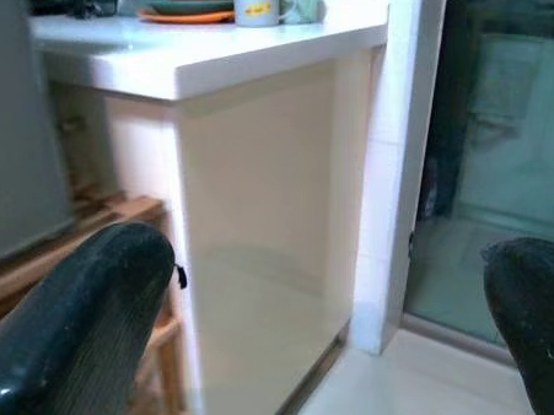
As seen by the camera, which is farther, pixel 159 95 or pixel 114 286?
pixel 159 95

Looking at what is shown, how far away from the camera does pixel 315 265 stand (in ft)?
2.982

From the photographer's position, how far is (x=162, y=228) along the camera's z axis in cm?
62.1

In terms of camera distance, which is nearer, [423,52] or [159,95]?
[159,95]

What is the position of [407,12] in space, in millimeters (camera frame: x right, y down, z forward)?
(228, -341, 861)

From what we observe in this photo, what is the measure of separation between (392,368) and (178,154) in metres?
0.840

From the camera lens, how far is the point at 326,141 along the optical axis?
2.760 ft

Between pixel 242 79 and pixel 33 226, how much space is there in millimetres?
281

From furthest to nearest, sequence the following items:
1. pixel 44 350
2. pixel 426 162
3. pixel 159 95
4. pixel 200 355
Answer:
pixel 426 162 → pixel 200 355 → pixel 159 95 → pixel 44 350

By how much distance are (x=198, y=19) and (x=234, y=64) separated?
345mm

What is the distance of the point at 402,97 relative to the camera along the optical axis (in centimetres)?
90.6

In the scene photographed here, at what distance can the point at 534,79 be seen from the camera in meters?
0.944

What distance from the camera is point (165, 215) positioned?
2.007 ft

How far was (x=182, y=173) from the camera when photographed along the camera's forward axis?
581 millimetres

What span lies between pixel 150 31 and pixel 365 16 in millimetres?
378

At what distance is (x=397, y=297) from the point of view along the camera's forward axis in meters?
1.116

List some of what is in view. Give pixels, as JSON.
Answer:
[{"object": "white bench", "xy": [193, 53]}]

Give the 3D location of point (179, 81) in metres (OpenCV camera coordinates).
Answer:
(-0.102, -0.132, 0.522)
